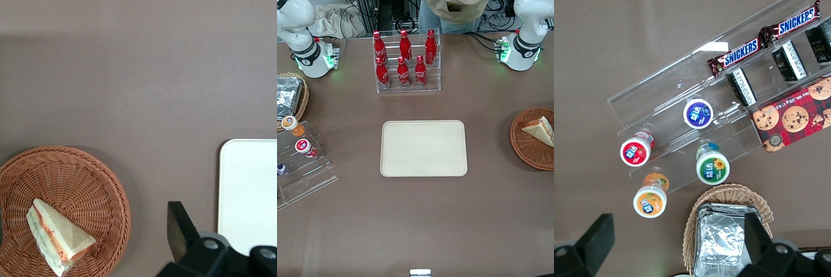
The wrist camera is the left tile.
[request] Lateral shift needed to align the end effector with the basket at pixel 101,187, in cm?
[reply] left: 3.3 cm
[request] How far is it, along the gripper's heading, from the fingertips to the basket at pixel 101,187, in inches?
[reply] about 15.7 in
